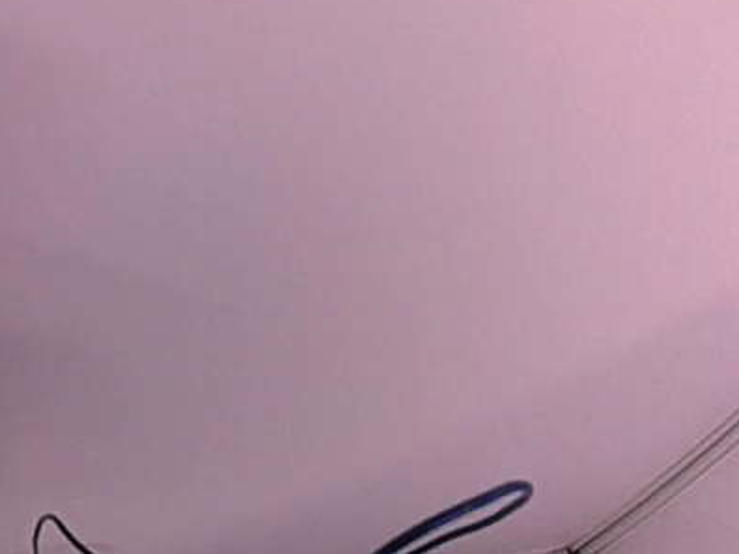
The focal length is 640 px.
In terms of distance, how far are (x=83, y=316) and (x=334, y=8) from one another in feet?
0.394

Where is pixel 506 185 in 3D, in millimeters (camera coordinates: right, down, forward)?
(50, -34, 229)

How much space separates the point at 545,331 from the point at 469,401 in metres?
0.057

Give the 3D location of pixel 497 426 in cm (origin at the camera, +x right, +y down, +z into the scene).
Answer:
(7.9, 9.0, 37.8)

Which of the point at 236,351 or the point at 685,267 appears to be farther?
the point at 685,267

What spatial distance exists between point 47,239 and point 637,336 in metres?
0.339

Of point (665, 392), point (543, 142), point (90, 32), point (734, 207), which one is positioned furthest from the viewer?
point (665, 392)

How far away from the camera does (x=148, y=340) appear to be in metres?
0.207

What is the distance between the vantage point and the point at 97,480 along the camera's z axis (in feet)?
0.818

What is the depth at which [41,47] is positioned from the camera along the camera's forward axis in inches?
5.03

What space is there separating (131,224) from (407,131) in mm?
87

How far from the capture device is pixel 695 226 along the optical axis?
1.027ft

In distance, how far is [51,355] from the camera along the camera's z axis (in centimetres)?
19.1

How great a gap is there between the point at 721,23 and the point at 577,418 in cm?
29.4

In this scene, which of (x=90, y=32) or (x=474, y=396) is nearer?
(x=90, y=32)

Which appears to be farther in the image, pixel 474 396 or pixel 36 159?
pixel 474 396

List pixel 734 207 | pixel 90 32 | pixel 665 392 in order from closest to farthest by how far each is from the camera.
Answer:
pixel 90 32
pixel 734 207
pixel 665 392

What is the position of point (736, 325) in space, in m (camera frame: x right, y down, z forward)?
(0.297, 0.034, 0.456)

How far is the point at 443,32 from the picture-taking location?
0.173m

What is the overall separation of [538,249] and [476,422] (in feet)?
0.440

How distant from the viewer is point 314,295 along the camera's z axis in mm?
227

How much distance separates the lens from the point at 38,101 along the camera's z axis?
136 mm

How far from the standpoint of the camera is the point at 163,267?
188mm
